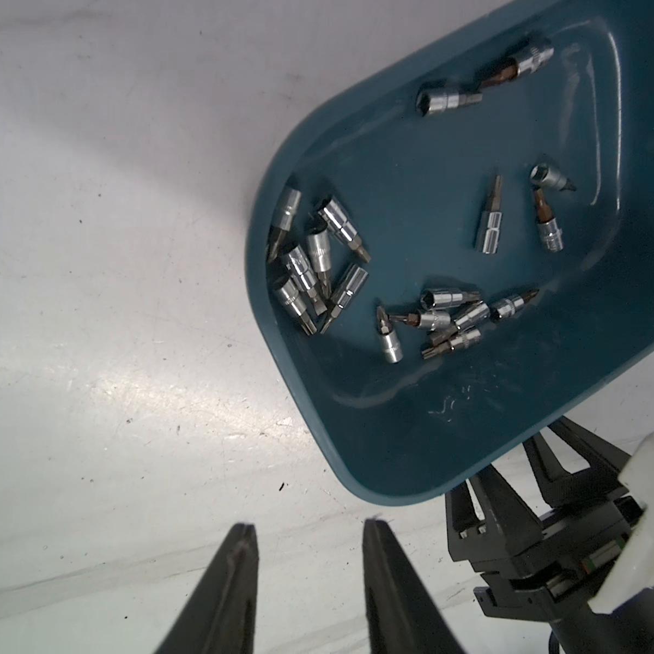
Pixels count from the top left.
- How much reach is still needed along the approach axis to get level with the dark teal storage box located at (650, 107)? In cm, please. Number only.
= 16
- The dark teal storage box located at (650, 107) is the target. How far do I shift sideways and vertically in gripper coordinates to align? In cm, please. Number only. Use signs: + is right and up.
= [19, 10]
